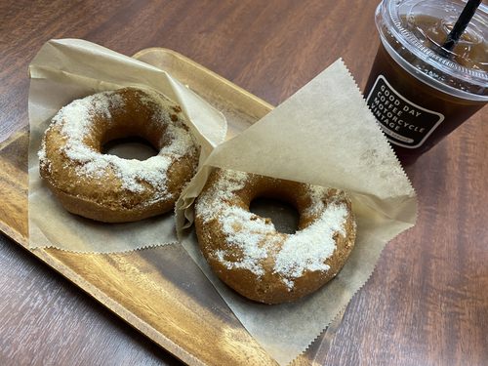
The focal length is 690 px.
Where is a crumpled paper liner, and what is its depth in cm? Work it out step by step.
Pixel: (77, 82)
Endpoints: (93, 252), (104, 49)
Size in pixels = √((104 − 93)² + (252 − 49)²) = 203 px
Real size ≈ 11.6 cm
Distance = focal length × real size / size in pixels = 690 × 11.6 / 203 = 39.4 cm
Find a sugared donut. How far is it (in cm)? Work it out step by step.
Pixel: (267, 247)
Endpoints: (195, 220), (349, 251)
Size in pixels = √((349 − 195)² + (251 − 220)²) = 157 px
Real size ≈ 8.2 cm
Distance = focal length × real size / size in pixels = 690 × 8.2 / 157 = 36.0 cm
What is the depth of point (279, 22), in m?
0.526
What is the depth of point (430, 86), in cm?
36.7
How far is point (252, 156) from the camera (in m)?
0.354
